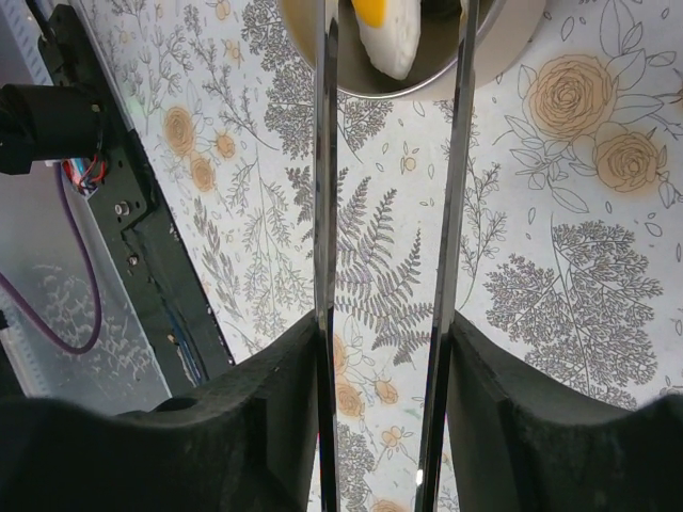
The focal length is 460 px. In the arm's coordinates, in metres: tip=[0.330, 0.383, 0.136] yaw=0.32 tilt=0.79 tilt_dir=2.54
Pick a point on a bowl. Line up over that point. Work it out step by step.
Bowl: pixel (496, 59)
Spot straight below the gripper: (506, 241)
Offset right in the image ≈ 0.000 m
Offset up in the image ≈ 0.089 m
Image right, in the arm's axes = (cos(yaw), sin(yaw)) = (cos(0.32), sin(0.32)) = (0.949, 0.315)
Image up, in the arm's axes = (-sin(yaw), cos(yaw)) = (-0.315, 0.949)
Move = offset right × image right + offset up × image up = 0.000 × (0.949, 0.315) + 0.089 × (-0.315, 0.949) = (-0.028, 0.084) m
Target = tip + move = (0.330, 0.383) + (-0.028, 0.084) = (0.302, 0.467) m
Distance to move = √((-0.028)² + 0.084²) = 0.089 m
Lined up to begin with (within 0.02 m)? 0.089 ≥ 0.02, so no
